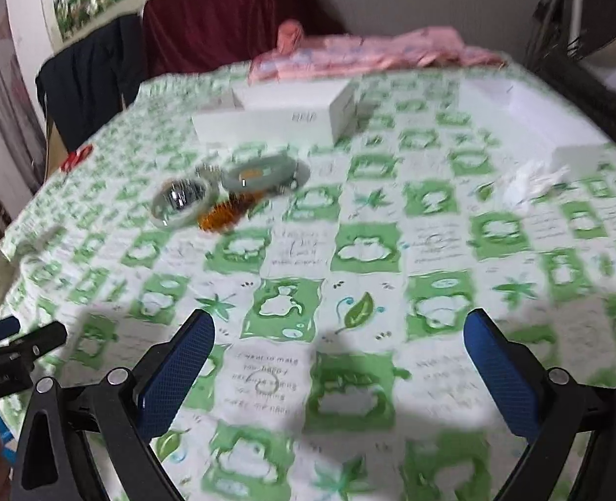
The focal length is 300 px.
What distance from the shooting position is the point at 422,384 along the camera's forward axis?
13.1 cm

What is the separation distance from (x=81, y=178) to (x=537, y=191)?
2.014 feet

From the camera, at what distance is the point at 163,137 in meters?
0.415

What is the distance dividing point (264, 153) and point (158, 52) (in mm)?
681

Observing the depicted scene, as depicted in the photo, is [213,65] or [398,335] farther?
[213,65]

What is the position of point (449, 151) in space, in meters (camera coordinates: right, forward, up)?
(0.136, 0.259, 0.095)

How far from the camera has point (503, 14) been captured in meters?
0.531

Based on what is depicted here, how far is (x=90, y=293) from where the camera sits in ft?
0.701

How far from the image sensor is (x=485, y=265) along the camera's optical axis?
6.63 inches

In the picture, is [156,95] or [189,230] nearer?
[189,230]

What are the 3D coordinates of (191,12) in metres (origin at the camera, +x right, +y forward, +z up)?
(-0.325, 0.561, 0.601)

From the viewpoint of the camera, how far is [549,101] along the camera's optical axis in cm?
23.3

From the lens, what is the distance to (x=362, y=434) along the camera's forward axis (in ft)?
0.400

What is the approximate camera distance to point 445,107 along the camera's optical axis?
328 mm

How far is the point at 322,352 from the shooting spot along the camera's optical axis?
0.508ft

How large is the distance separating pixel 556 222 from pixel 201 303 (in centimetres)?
26.8

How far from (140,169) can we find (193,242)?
205 millimetres

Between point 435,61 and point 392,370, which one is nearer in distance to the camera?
point 392,370

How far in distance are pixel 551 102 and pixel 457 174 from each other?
0.180 meters

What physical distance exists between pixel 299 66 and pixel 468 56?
338mm

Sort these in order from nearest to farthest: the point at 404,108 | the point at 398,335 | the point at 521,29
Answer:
the point at 398,335, the point at 404,108, the point at 521,29

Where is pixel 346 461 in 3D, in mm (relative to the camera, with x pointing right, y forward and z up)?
(15, 115, -99)

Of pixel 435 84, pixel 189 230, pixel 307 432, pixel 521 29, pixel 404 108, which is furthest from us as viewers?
pixel 521 29
